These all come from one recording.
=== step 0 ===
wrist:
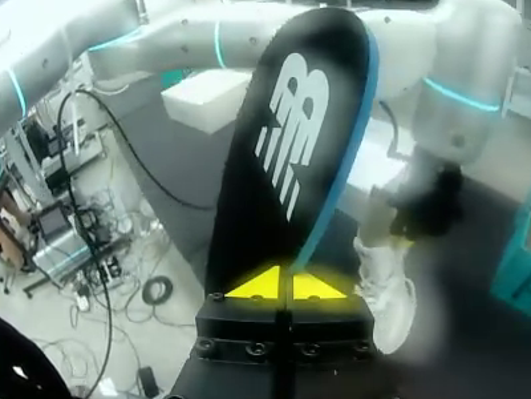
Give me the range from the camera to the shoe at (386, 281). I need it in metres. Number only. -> 0.385
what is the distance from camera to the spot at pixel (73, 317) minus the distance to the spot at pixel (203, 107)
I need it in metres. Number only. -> 0.377
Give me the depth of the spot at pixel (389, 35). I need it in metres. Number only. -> 0.212
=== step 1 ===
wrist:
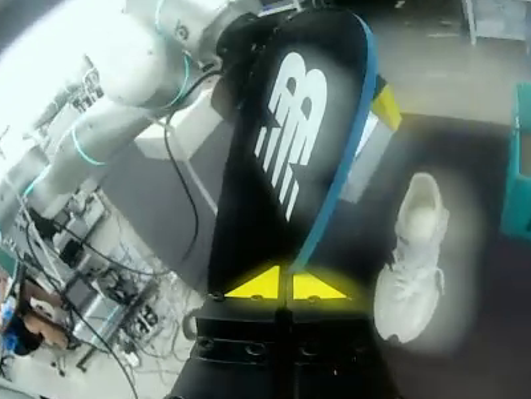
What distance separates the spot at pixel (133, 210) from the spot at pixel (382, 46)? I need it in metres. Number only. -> 3.012
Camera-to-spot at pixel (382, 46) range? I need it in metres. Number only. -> 2.629
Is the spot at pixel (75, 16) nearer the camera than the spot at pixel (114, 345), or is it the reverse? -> spot at pixel (114, 345)
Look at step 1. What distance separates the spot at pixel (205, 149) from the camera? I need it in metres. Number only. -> 1.099
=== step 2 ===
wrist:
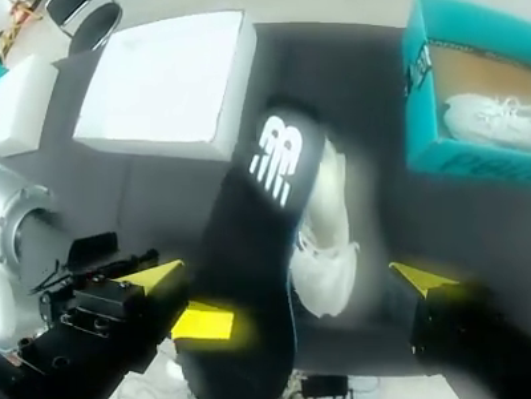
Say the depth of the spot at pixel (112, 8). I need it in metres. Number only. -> 1.047
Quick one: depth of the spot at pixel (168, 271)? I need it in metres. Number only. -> 0.102
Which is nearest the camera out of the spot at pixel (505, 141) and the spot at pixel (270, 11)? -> spot at pixel (505, 141)
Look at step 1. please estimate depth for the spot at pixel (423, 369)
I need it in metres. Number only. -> 0.331
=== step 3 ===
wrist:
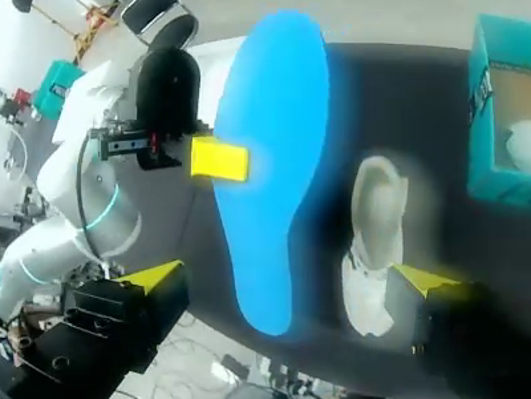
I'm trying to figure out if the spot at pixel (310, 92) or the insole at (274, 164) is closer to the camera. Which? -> spot at pixel (310, 92)
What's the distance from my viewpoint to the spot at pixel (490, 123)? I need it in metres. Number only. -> 0.266
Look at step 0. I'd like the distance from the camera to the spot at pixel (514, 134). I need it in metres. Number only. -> 1.791
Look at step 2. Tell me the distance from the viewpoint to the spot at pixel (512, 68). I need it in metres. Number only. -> 0.389
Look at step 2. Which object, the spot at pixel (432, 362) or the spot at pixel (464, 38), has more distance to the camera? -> spot at pixel (464, 38)
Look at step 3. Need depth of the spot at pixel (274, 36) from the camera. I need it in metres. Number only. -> 0.145
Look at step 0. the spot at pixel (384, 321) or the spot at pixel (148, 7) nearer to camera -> spot at pixel (384, 321)
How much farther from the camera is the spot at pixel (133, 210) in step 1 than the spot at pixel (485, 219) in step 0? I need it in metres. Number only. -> 0.531
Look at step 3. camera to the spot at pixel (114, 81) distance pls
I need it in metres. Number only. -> 0.867
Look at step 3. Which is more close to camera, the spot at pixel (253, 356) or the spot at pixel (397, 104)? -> spot at pixel (397, 104)
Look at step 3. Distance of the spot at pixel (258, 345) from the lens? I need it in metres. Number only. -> 0.522
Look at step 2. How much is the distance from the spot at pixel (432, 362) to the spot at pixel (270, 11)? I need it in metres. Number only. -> 1.830
